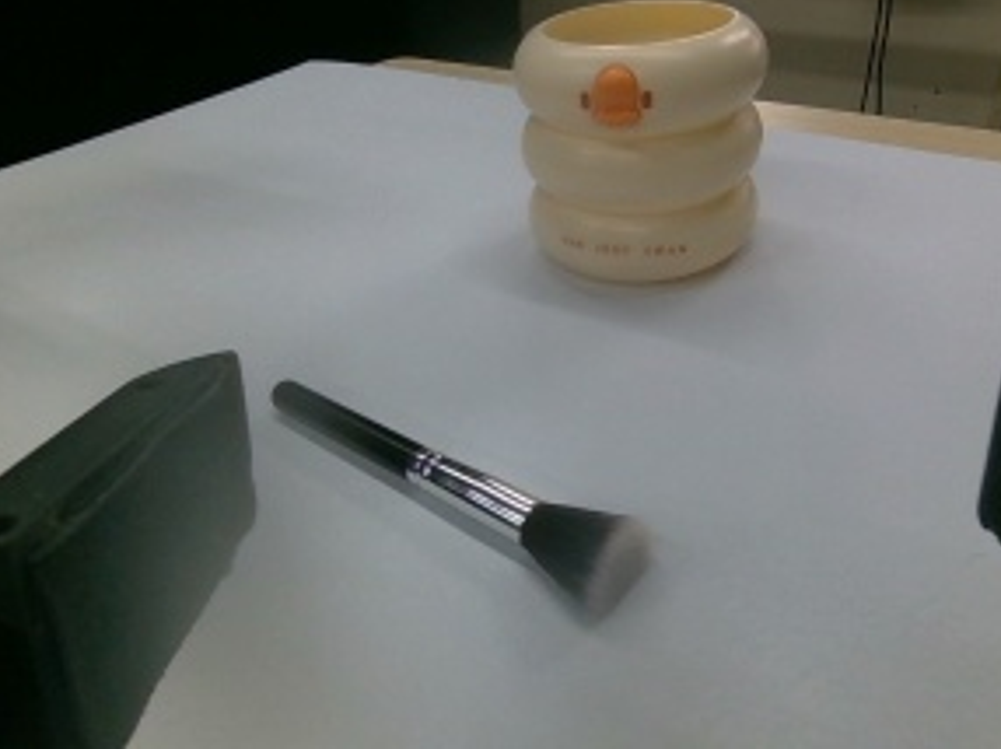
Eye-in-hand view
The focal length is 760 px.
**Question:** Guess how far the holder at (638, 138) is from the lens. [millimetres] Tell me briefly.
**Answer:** The distance between the lens and the holder at (638, 138) is 286 mm.

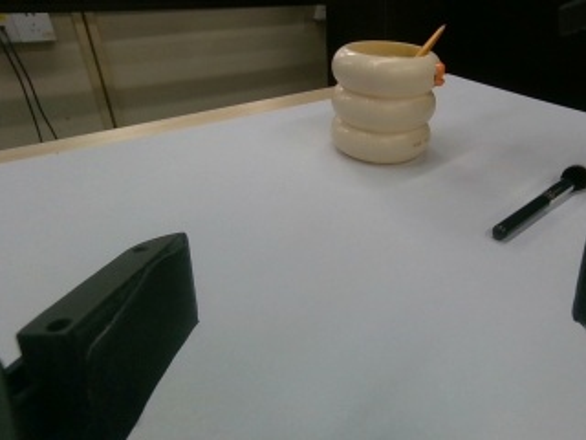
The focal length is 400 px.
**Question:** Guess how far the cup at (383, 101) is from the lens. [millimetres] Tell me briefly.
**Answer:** The distance between the lens and the cup at (383, 101) is 355 mm.

